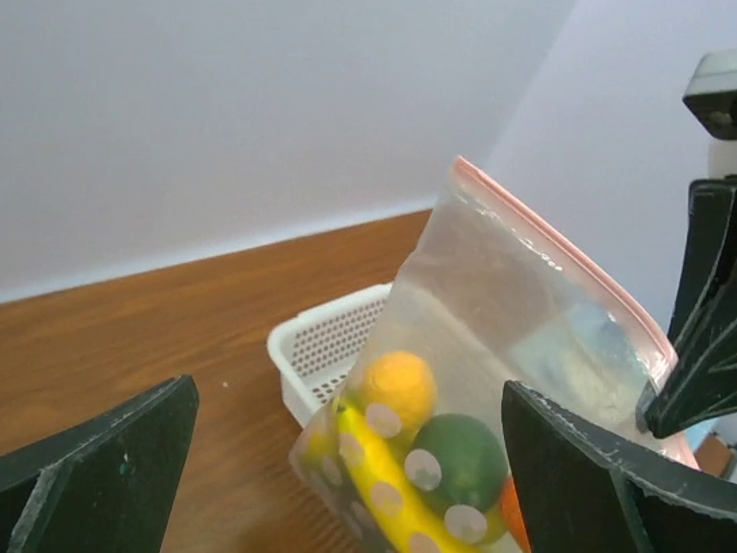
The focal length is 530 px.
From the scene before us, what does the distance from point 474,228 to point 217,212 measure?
0.57 metres

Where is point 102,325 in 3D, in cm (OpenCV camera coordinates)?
(-32.1, 6.0, 63.5)

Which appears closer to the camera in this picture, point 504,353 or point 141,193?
point 504,353

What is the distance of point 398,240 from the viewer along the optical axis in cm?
98.3

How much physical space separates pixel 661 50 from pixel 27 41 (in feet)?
3.00

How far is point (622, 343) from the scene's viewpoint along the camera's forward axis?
0.23 metres

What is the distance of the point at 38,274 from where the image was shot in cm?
62.7

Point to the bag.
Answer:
(530, 323)

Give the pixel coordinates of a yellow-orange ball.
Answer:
(398, 381)

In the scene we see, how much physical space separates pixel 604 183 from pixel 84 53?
87.9 cm

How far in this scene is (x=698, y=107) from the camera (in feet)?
0.80

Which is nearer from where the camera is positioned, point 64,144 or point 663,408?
point 663,408

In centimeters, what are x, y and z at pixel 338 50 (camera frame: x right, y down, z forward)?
(-3.9, -28.9, 69.0)

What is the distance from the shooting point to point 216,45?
0.57 m

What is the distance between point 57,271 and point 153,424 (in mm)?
619

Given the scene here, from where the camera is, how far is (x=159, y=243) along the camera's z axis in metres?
0.72

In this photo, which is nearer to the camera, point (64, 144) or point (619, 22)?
point (64, 144)

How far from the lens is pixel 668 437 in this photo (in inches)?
9.18

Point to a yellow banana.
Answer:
(401, 492)

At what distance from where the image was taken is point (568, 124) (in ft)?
3.39
